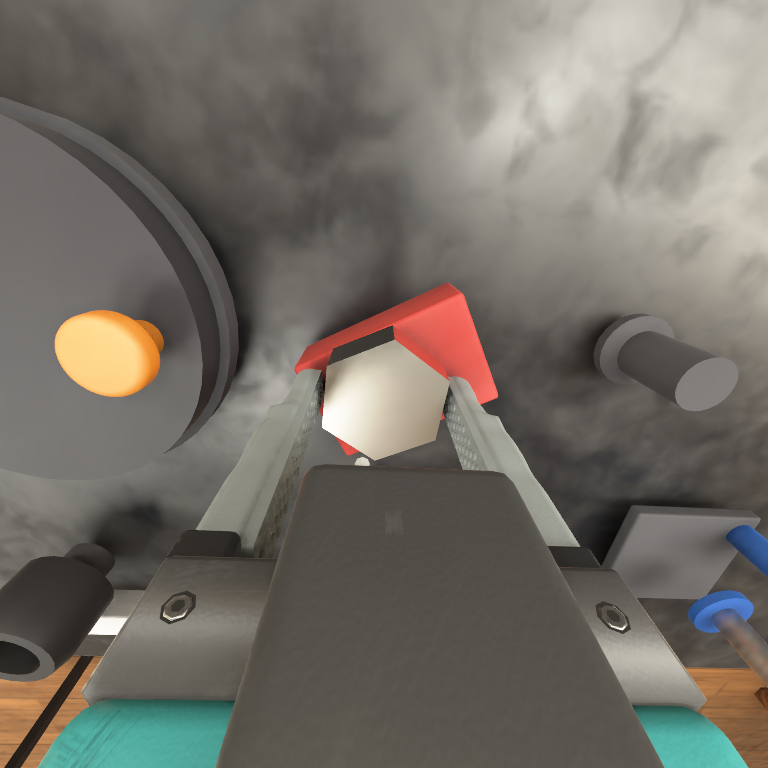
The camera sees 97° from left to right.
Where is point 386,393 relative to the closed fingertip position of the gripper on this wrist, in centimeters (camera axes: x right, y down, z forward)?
(0.2, 0.2, -2.3)

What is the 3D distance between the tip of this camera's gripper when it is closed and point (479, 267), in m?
0.085

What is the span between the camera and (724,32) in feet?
0.474

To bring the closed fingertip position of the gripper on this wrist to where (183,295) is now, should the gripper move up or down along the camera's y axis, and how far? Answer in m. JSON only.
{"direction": "up", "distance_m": 0.040}

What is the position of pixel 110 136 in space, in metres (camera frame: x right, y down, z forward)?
(-0.126, -0.114, 0.156)

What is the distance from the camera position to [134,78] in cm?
14.8

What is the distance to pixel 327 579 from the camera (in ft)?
0.110

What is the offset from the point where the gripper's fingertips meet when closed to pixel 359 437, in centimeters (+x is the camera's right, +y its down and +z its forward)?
(-1.1, 2.2, -1.4)

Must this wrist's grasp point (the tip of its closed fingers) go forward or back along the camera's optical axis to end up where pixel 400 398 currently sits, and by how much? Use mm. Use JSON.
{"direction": "back", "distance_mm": 22}

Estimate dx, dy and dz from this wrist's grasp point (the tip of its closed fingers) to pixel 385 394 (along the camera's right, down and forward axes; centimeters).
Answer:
(0.1, 0.2, -2.3)

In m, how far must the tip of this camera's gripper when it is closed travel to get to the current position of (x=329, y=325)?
0.054

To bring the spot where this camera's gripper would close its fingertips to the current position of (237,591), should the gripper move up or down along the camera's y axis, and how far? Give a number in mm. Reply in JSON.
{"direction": "down", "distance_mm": 31}

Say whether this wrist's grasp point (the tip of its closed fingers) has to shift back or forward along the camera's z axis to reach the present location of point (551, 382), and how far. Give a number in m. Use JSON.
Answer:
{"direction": "forward", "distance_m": 0.044}

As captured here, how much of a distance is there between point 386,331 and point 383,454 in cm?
5.7

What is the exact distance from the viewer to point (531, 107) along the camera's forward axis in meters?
0.154

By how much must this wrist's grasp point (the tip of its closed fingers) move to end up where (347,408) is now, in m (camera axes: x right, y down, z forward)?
(-0.015, 0.009, -0.021)

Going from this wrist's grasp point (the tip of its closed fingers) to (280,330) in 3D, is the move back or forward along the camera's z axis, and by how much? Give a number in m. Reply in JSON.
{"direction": "forward", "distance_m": 0.027}

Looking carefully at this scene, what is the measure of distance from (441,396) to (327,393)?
4.9cm

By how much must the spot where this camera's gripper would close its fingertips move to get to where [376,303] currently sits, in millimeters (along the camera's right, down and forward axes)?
(-4, -47, 22)

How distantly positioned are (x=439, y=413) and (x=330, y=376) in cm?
5.0
